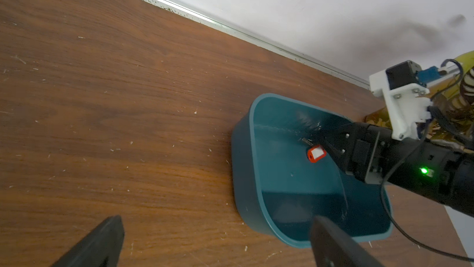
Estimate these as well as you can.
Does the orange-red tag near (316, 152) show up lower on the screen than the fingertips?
No.
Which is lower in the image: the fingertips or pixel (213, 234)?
In the image, pixel (213, 234) appears lower than the fingertips.
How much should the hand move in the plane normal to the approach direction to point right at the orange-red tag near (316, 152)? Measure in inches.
Move the gripper 6.8 inches to the right and 4.8 inches down.
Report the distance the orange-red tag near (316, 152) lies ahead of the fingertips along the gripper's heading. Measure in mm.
200 millimetres ahead.
